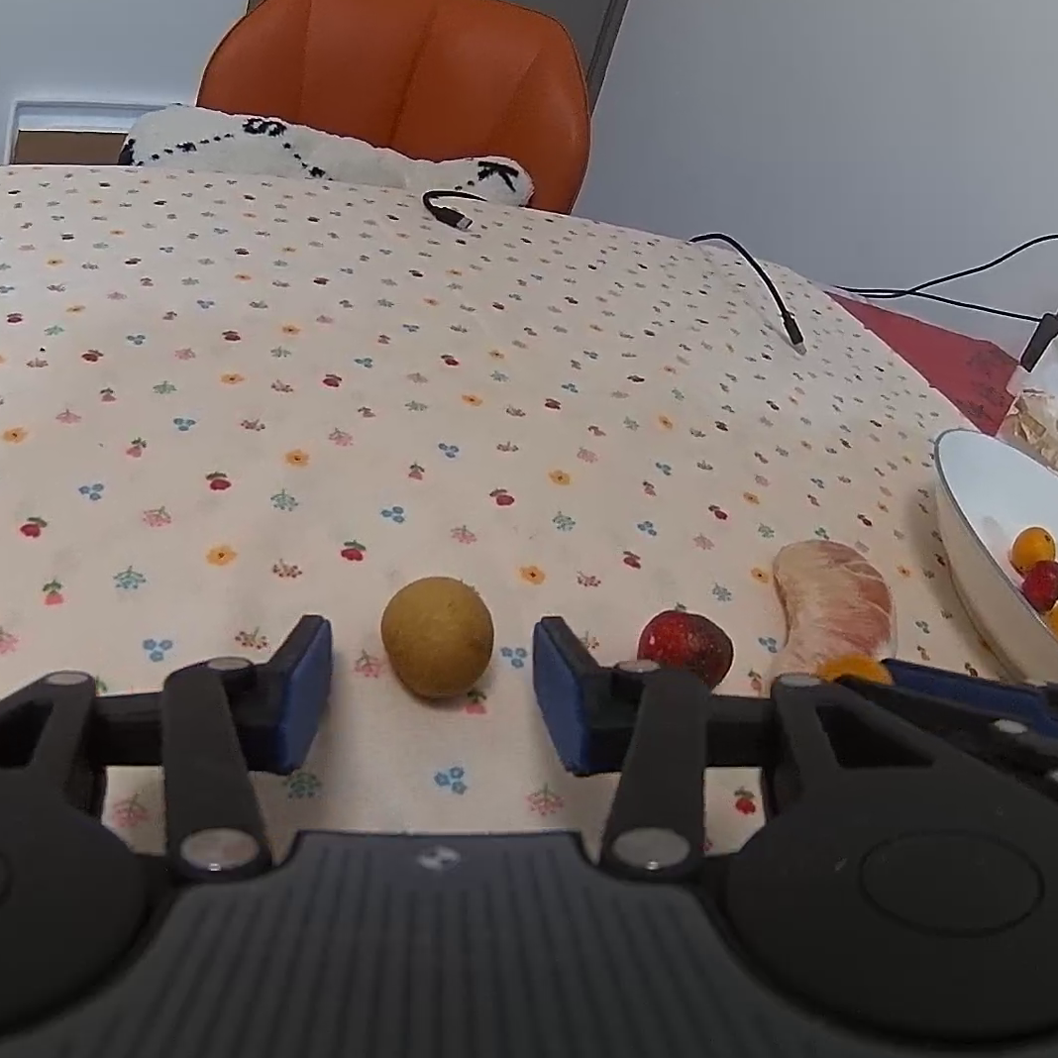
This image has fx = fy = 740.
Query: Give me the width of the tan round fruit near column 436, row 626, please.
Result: 2.5 cm
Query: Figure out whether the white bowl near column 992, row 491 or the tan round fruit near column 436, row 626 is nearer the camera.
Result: the tan round fruit
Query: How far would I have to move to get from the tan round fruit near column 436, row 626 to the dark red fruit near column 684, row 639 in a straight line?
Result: 6.4 cm
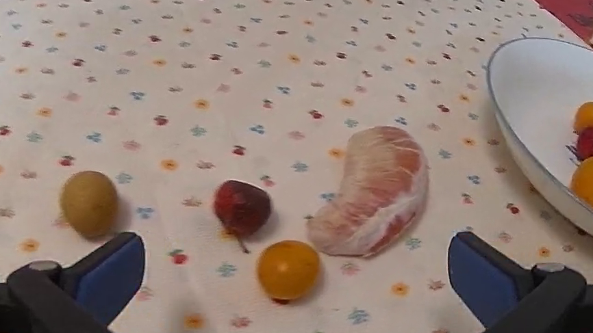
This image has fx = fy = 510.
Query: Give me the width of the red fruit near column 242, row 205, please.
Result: 2.4 cm
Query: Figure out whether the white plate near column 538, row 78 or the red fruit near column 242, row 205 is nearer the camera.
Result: the red fruit
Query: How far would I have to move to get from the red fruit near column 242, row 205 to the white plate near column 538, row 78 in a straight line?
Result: 24.5 cm
